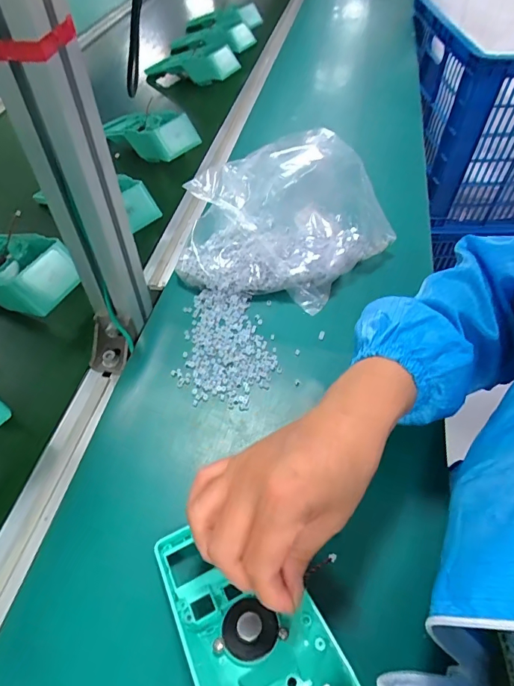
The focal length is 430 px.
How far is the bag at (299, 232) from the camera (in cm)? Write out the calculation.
Endpoints: (189, 235), (395, 235)
True size ≈ 22.6 cm
Size in pixels = 395 - 189 = 206 px
Depth = focal length × true size / size in pixels = 430 × 22.6 / 206 = 47.2 cm
